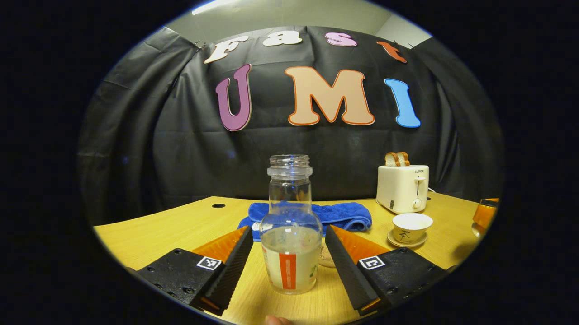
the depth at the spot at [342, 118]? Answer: Roughly 51.3 cm
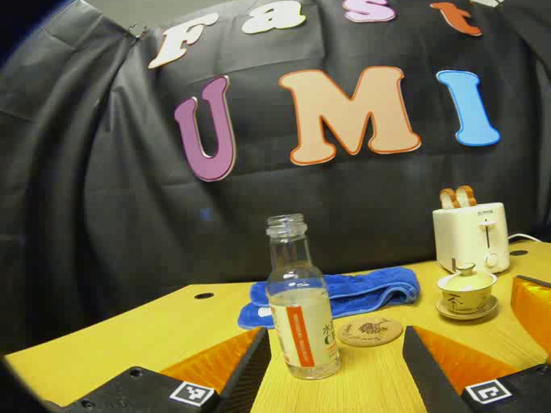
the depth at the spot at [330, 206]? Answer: Roughly 66.1 cm
